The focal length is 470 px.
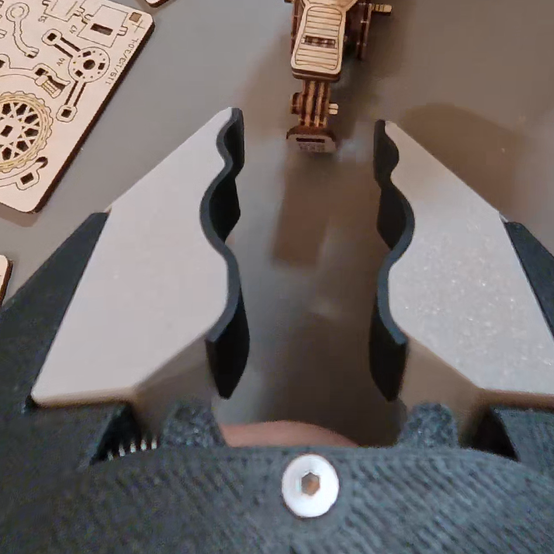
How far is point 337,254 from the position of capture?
0.529 feet

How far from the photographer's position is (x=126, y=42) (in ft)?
0.582

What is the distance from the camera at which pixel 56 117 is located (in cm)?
17.6

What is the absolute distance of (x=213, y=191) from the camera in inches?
3.95

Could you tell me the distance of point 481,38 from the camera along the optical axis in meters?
0.164

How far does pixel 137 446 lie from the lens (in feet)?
0.239

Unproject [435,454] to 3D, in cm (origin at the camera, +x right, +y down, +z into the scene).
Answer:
(1.8, 1.9, 5.8)

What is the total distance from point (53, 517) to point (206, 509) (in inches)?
0.60

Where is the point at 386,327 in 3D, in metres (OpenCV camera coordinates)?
(0.018, 0.007, 0.076)

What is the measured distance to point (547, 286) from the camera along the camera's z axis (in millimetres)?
77

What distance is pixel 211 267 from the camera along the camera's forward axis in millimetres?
85

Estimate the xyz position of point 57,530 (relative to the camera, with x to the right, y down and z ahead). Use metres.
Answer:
(-0.021, 0.023, 0.056)

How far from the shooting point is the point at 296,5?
0.474 feet
